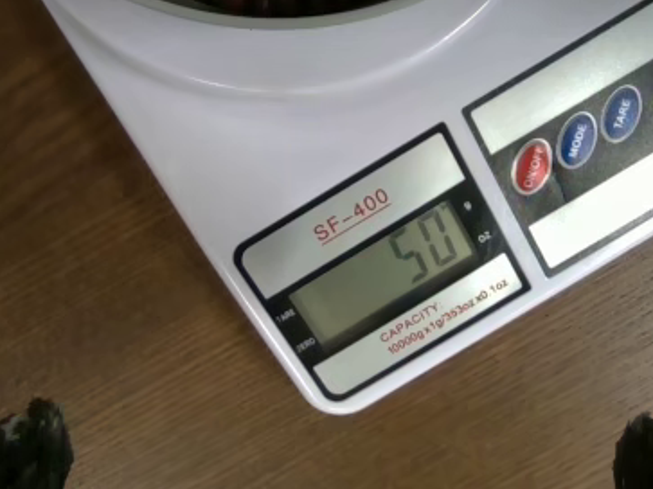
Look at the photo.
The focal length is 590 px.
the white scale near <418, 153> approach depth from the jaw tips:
3 inches.
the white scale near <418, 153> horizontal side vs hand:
Right.
